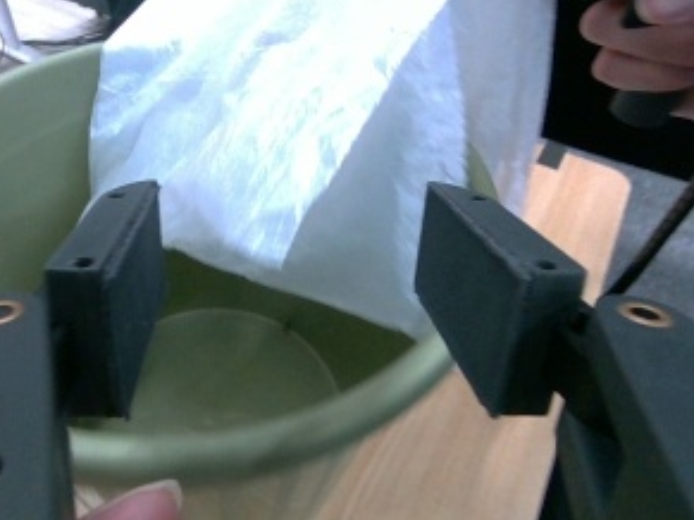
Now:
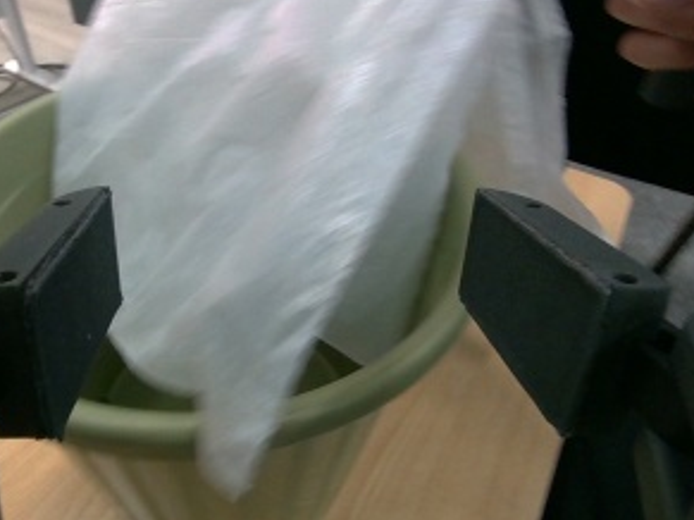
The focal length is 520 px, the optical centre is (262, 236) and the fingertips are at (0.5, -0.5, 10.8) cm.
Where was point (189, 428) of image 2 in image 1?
[186, 450]
